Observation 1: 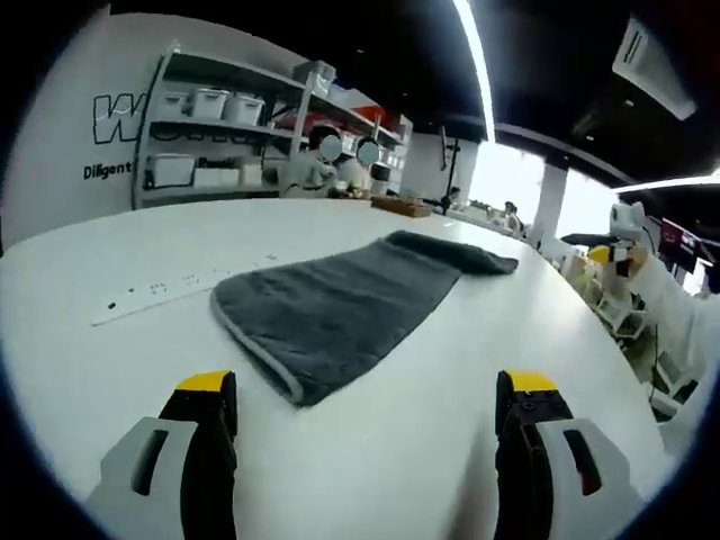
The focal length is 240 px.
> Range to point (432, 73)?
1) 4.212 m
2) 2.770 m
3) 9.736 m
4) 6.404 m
2)
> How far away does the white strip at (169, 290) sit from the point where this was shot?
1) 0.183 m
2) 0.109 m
1)
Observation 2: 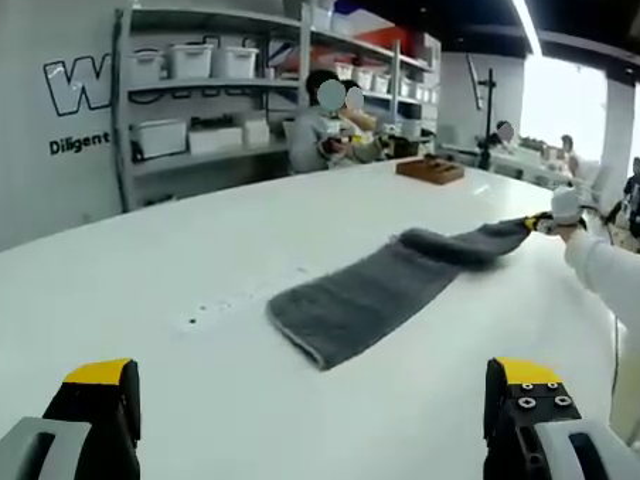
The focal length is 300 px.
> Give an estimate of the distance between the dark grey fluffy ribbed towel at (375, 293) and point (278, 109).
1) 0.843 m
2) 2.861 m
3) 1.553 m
2)
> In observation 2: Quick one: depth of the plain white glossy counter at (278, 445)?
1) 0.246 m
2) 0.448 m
1)
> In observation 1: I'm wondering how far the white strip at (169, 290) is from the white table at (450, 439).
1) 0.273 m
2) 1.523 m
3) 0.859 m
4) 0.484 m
1)
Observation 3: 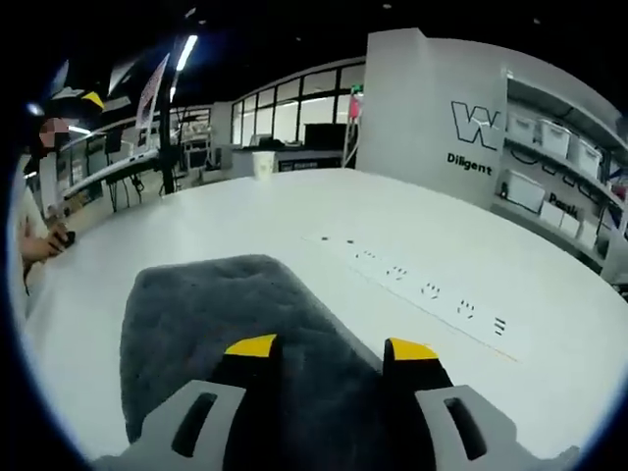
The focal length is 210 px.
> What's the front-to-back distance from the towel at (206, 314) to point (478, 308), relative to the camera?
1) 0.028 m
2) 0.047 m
1)
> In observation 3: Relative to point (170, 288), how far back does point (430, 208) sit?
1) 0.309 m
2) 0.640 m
1)
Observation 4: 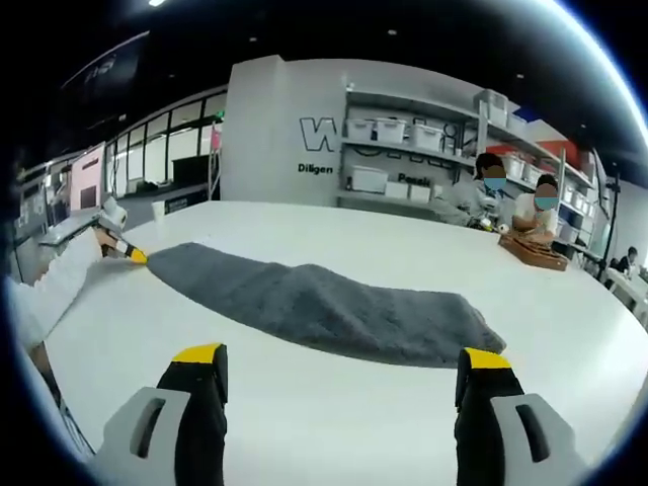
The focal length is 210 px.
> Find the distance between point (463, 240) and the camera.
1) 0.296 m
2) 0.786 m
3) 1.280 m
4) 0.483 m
2)
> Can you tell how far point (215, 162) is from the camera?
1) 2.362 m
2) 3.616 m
1)
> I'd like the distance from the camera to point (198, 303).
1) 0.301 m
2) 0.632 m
1)
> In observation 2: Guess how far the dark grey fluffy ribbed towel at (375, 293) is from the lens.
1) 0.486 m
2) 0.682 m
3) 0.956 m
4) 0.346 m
1)
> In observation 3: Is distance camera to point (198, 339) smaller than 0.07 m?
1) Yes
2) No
2)
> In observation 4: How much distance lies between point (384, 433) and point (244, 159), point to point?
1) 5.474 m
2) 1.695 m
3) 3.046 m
3)
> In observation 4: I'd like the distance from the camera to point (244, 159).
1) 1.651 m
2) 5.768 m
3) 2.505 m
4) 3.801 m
3)
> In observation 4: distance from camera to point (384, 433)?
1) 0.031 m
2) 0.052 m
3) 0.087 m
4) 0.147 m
4)
